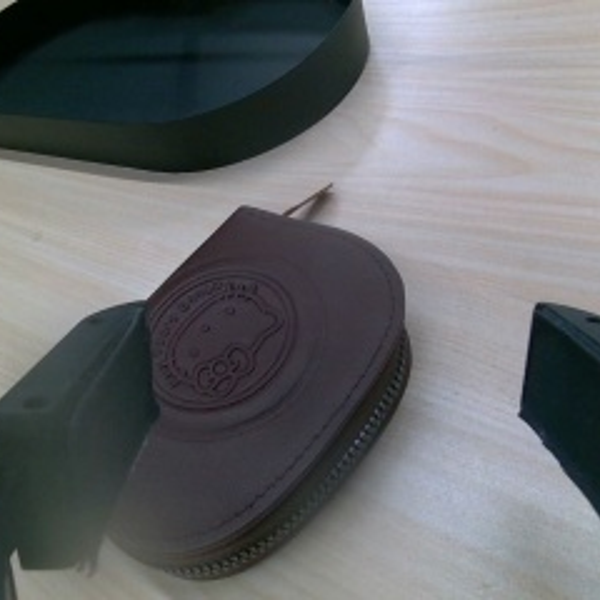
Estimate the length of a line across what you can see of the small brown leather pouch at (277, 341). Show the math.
True size ≈ 10.3 cm
Endpoints: (240, 567), (298, 220)
Size in the image = √((298 - 240)² + (567 - 220)²) = 352 px
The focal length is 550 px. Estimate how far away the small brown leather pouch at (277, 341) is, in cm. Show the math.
Depth = focal length · true size / size in the image = 550 · 10.3 / 352 = 16.1 cm
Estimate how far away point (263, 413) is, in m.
0.140
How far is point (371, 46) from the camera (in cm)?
27.5
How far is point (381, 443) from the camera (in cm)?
15.4
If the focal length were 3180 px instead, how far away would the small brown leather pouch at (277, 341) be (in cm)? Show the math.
Depth = focal length · true size / size in the image = 3180 · 10.3 / 352 = 93.1 cm
